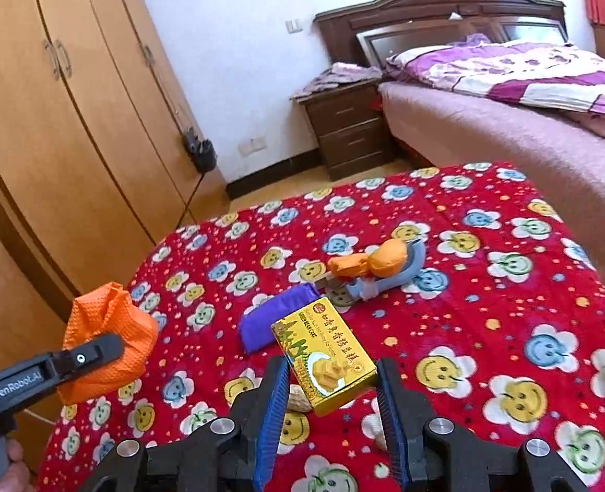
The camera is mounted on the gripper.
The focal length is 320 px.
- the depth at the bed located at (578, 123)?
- It's about 60.6 cm away.
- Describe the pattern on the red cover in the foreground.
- It is printed with flowers that have smiley faces in their centres.
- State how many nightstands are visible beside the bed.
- One nightstand
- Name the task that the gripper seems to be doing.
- Picking up or moving a small yellow box
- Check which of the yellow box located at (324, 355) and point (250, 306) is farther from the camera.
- It would be point (250, 306).
